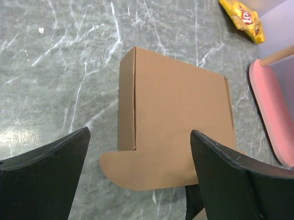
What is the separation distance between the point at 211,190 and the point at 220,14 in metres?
0.701

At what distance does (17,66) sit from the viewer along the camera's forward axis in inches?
10.80

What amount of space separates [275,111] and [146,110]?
0.549 meters

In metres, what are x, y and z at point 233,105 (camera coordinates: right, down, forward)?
(0.267, -0.018, 0.548)

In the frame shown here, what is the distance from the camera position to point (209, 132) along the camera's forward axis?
364 millimetres

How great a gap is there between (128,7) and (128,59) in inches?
6.78

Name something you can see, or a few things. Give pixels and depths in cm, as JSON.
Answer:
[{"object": "box", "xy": [176, 103], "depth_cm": 33.8}]

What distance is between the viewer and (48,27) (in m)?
0.312

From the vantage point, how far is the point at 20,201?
70mm

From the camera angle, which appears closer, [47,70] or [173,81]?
[47,70]

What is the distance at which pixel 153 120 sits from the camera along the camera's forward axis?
30.3 cm

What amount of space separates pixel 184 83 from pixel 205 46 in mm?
251

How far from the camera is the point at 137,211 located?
1.048 feet

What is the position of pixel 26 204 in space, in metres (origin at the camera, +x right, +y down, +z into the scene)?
(-0.050, 0.039, 0.073)

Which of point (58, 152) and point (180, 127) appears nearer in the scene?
point (58, 152)

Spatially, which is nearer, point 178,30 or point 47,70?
point 47,70

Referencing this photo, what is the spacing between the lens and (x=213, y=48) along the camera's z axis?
1.840ft

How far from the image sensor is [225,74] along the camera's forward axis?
564mm
